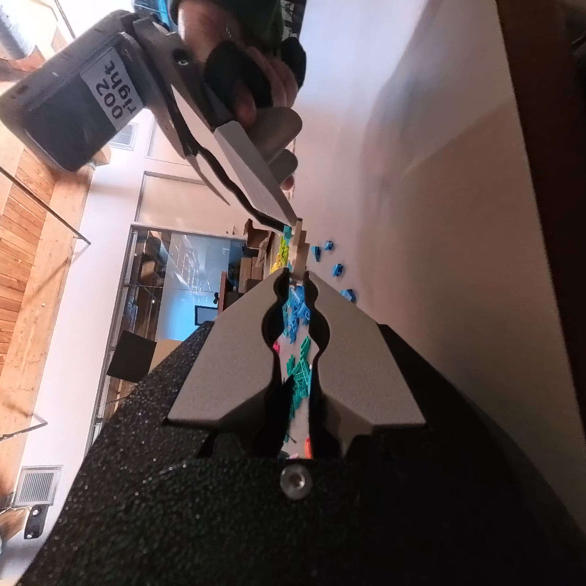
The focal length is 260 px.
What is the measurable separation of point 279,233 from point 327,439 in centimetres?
14.4

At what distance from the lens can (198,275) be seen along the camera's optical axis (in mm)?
4186

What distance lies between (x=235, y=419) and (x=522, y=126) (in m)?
0.117

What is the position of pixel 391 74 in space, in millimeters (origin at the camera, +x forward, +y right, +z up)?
(161, 59, 131)

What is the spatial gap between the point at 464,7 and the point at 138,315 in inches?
174.63

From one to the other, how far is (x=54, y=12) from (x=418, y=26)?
17.467ft

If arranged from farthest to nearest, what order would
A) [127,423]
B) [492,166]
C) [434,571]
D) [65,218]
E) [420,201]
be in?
[65,218] > [420,201] > [492,166] > [127,423] > [434,571]

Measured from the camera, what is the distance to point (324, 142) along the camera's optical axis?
0.963 ft

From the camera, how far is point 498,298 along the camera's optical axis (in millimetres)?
81

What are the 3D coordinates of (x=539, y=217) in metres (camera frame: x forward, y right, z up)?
(0.072, 0.067, 0.020)

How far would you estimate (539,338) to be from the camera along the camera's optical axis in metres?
0.069

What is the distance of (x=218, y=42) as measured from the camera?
0.523ft

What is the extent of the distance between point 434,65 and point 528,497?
0.166 meters

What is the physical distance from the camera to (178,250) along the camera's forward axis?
4.210 metres

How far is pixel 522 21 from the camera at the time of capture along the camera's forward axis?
8.9cm

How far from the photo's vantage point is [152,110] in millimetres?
205

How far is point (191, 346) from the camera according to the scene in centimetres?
8.5

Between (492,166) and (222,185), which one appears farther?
(222,185)

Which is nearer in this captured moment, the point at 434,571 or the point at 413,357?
the point at 434,571

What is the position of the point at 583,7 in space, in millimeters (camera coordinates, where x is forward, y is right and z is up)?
(82, 88, 86)

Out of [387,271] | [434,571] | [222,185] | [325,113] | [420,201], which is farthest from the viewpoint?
[325,113]

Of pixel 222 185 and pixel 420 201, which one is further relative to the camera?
pixel 222 185

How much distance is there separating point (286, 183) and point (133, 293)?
437.6 cm
